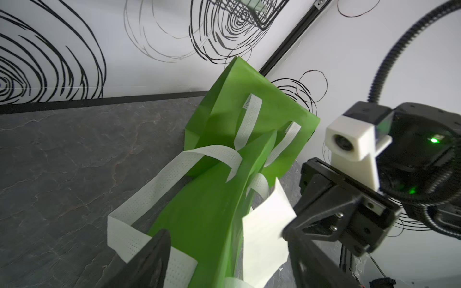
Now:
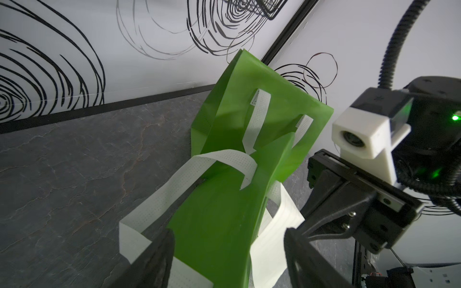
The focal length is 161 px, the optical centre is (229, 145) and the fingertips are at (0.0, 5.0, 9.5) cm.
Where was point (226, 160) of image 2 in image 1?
[213, 154]
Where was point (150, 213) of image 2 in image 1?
[139, 206]
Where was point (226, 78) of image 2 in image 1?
[221, 81]
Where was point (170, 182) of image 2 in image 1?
[159, 176]
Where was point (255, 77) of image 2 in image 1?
[248, 83]
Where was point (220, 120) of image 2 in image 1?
[213, 120]
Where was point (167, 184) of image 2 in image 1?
[157, 177]
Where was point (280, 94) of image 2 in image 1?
[271, 100]
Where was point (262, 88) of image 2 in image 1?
[254, 94]
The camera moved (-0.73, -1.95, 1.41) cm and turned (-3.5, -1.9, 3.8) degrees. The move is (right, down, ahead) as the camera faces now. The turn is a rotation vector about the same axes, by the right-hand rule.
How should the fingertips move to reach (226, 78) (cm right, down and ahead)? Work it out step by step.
Same point in image 1: (221, 81)
Lens distortion: small
With the camera's turn undone = (221, 81) rotated by (3.5, 1.9, -3.8) degrees = (222, 70)
Disparity in y = 70 - 78 = -8 px, too small to triangulate
Estimated depth ≈ 27.3 cm
Right of the camera ≈ -0.5 cm
Down from the camera ≈ -10.7 cm
Offset = (right, down, depth) - fingertips = (-0.5, -10.7, 27.3) - (0.0, 5.0, 9.5) = (-0.5, -15.7, 17.8) cm
Between the fingers? no
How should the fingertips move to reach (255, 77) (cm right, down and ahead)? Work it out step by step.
Same point in image 1: (248, 83)
Lens distortion: small
With the camera's turn undone = (248, 83) rotated by (3.5, 1.9, -3.8) degrees = (249, 70)
Disparity in y = 70 - 77 = -7 px, too small to triangulate
Estimated depth ≈ 26.4 cm
Right of the camera ≈ 4.4 cm
Down from the camera ≈ -10.5 cm
Offset = (right, down, depth) - fingertips = (4.4, -10.5, 26.4) - (0.0, 5.0, 9.5) = (4.4, -15.5, 16.9) cm
Between the fingers? no
